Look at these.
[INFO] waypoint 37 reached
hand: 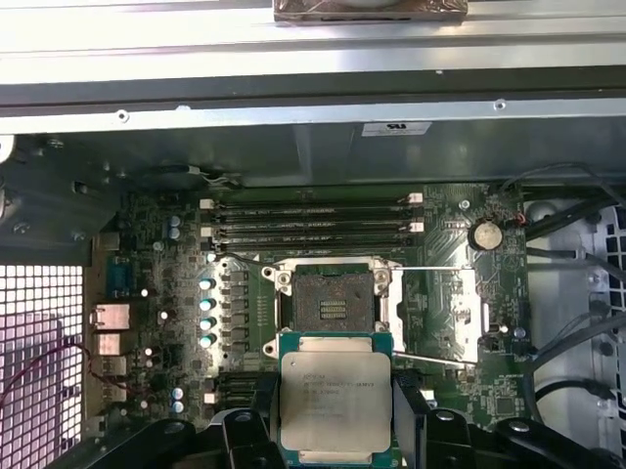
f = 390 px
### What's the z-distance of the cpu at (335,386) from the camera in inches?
6.0 in.

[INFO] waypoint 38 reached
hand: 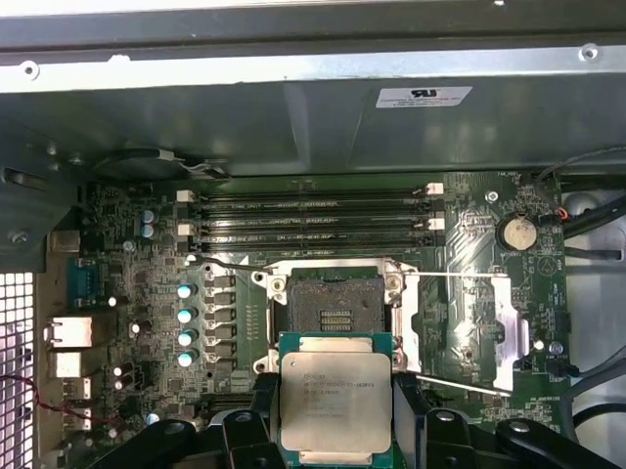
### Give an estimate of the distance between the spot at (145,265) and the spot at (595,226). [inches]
11.4 in.

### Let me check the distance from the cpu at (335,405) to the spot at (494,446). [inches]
2.4 in.

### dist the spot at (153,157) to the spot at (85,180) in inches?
1.7 in.

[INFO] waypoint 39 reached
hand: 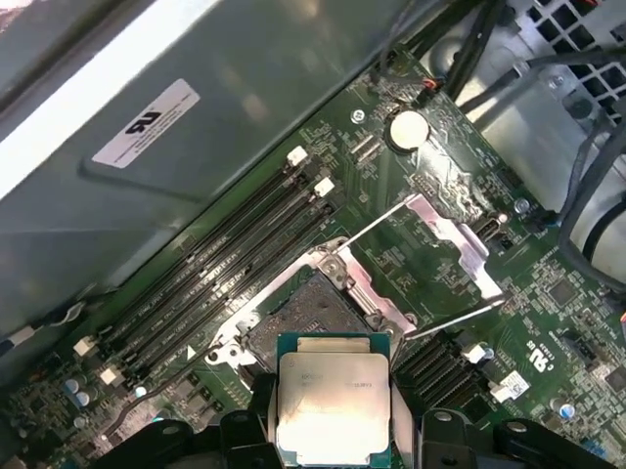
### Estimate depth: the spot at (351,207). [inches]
8.3 in.

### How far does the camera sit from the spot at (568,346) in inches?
8.4 in.

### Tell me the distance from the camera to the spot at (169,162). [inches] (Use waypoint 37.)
9.1 in.

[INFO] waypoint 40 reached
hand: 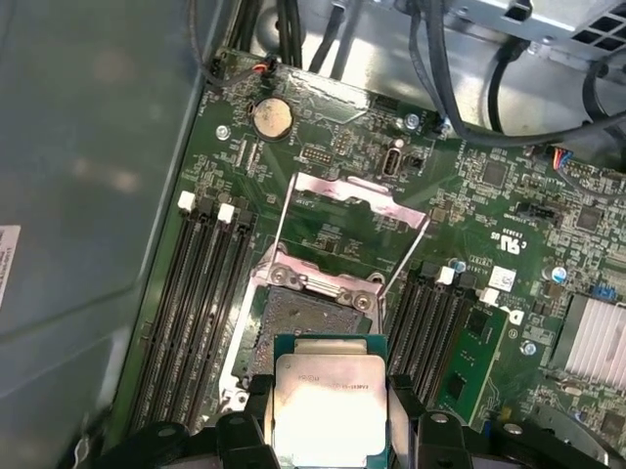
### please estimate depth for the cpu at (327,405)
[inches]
5.9 in.

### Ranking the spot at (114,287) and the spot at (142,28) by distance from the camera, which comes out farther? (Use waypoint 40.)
The spot at (114,287).

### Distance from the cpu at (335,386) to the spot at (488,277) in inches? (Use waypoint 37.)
7.1 in.

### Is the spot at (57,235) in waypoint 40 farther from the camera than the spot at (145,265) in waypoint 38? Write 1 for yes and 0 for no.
0

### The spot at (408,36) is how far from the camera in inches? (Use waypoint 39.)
8.4 in.

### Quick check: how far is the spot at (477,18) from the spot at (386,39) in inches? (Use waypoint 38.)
0.9 in.

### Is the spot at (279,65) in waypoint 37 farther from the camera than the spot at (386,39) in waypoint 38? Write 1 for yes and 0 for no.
1

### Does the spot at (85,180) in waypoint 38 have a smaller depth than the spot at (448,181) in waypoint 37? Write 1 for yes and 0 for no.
1

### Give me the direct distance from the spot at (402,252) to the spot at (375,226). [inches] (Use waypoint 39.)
0.8 in.

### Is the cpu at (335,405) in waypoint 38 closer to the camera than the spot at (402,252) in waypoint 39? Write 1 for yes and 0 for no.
1

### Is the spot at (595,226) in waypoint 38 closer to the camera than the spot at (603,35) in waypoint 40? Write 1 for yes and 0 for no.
0

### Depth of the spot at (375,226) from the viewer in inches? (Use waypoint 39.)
8.3 in.

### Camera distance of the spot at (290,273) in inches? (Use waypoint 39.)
8.3 in.

